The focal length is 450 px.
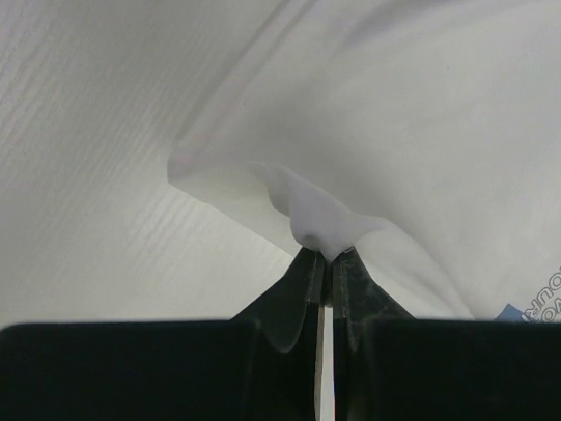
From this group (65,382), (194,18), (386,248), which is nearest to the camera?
(65,382)

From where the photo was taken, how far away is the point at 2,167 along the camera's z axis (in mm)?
198

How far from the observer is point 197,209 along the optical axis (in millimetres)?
219

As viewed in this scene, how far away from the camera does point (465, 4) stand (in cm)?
19.8

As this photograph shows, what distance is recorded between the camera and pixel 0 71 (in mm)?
183

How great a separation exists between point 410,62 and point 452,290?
0.143 metres

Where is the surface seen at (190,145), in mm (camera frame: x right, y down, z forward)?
(-40, -29, 206)

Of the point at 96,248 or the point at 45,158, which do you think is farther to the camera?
the point at 96,248

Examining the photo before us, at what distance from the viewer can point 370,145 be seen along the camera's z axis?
0.220m

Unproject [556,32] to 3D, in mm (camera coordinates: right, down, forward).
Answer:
(142, -92, 211)

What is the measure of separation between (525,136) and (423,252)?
0.087 meters

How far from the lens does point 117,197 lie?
0.691 ft

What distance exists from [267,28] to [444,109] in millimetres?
97

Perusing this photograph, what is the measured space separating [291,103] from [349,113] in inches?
1.14

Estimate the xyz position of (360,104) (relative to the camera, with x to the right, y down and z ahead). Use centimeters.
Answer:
(3.9, -5.1, 21.0)

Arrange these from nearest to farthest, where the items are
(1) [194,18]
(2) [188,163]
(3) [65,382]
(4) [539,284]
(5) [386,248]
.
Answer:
(3) [65,382]
(1) [194,18]
(2) [188,163]
(5) [386,248]
(4) [539,284]

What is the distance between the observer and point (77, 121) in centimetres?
19.5

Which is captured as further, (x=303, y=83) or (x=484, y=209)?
(x=484, y=209)

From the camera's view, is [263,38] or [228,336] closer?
[228,336]

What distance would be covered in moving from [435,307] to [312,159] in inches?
4.88

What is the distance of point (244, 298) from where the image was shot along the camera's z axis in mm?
243

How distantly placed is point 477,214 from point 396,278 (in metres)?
0.060

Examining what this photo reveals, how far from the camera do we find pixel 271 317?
84mm
